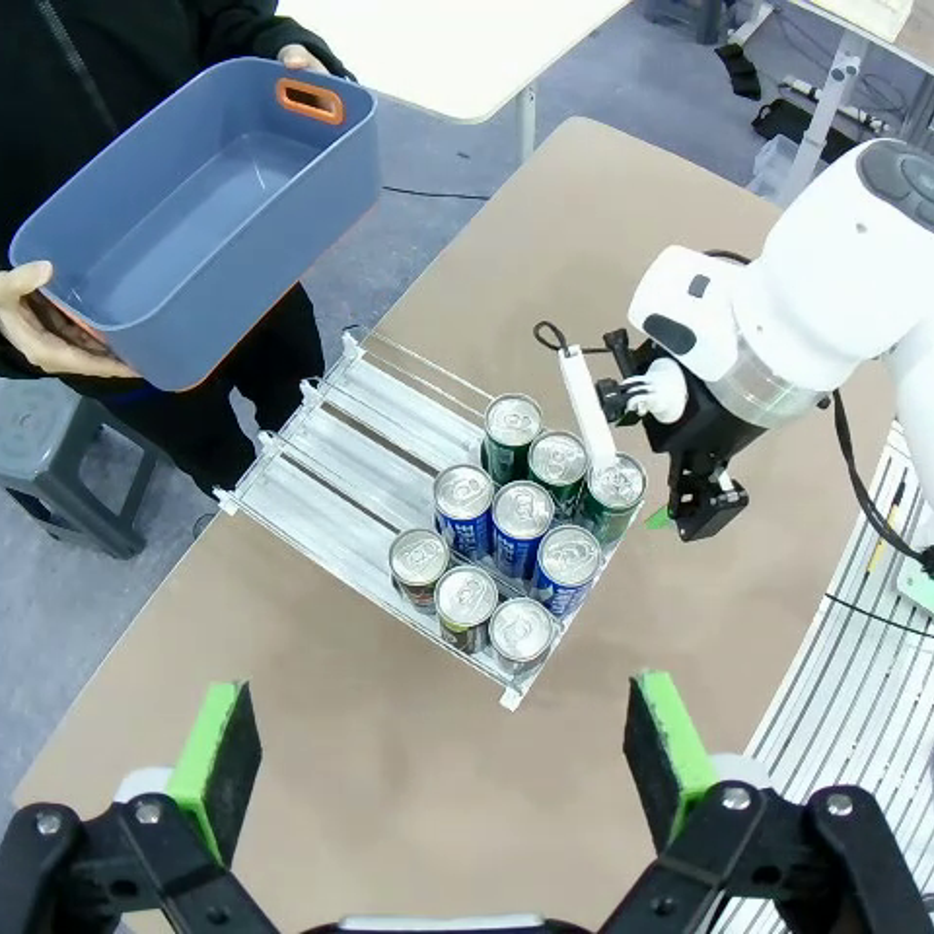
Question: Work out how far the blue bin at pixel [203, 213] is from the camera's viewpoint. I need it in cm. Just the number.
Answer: 58.3

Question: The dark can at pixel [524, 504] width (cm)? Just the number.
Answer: 4.3

